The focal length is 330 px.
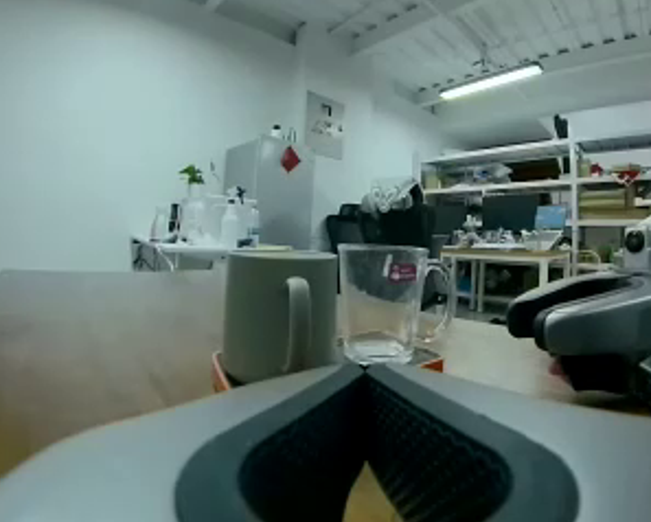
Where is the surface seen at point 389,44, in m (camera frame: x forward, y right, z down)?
(2.962, 0.644, -2.255)

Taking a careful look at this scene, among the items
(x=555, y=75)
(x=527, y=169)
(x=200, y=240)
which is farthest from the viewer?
(x=527, y=169)

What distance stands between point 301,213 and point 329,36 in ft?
6.99

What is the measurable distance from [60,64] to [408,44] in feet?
10.85

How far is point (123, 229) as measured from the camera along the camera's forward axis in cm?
224.1

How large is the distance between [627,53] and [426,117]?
8.849ft

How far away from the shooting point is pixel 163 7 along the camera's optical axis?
83.85 inches

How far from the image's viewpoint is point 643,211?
235.0 centimetres

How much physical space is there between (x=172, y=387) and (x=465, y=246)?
122.87 inches

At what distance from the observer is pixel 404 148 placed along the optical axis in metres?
3.99

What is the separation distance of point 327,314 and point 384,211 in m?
1.83

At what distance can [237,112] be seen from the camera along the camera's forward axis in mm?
2664

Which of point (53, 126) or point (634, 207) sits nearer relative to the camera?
point (53, 126)

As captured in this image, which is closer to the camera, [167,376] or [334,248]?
[167,376]

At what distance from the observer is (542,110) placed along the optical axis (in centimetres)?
340.4

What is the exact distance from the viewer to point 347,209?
10.232ft

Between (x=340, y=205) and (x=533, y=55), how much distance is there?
9.432ft

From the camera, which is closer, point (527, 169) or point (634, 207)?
point (634, 207)

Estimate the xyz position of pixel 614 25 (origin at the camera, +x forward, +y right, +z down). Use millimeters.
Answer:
(2038, 2860, -2247)

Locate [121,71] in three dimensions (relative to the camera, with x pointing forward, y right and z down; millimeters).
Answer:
(2043, -1570, -1361)

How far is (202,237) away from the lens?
1.58 metres

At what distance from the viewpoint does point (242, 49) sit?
2.62 metres

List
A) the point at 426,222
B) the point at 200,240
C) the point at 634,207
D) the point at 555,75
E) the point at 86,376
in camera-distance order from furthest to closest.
1. the point at 555,75
2. the point at 634,207
3. the point at 426,222
4. the point at 200,240
5. the point at 86,376
